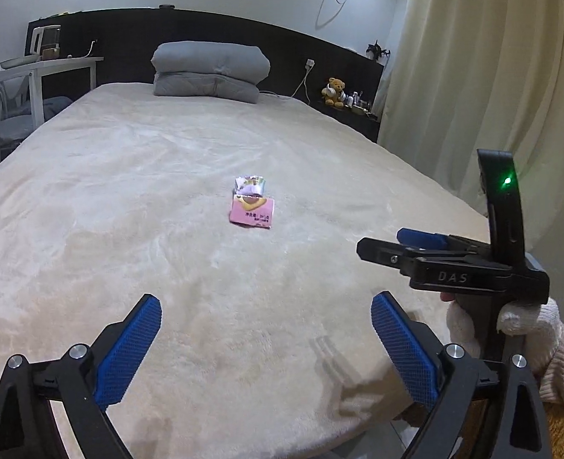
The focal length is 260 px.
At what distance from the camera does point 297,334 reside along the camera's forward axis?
0.827ft

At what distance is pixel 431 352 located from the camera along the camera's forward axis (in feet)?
0.235

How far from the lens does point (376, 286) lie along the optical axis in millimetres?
330

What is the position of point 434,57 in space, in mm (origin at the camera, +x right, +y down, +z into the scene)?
(1164, -1261, 1410)

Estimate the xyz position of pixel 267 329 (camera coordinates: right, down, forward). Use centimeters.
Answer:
(-1.4, 9.7, 24.5)

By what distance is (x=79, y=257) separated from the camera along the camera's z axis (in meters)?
0.220

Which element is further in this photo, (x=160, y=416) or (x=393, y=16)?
(x=393, y=16)

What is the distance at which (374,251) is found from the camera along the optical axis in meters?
0.199

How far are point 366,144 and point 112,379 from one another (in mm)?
1189

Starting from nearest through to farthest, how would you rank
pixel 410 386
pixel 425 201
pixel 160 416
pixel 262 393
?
1. pixel 410 386
2. pixel 160 416
3. pixel 262 393
4. pixel 425 201

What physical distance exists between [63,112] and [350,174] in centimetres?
105.1

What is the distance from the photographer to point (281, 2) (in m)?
1.481

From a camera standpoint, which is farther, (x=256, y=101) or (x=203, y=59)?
(x=256, y=101)

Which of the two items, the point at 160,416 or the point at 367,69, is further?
the point at 367,69

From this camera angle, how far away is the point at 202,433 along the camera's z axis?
0.513ft

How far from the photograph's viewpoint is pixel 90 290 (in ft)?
0.644

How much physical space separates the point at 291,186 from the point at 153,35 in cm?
171.8

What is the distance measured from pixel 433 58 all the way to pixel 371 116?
80.1 cm

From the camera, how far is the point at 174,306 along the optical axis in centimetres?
22.4

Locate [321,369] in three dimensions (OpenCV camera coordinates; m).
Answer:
(0.041, 0.138, 0.233)

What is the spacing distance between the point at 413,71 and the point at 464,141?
0.760 m

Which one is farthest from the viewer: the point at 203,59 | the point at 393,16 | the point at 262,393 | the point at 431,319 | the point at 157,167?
the point at 393,16

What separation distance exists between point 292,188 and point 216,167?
15.5 cm
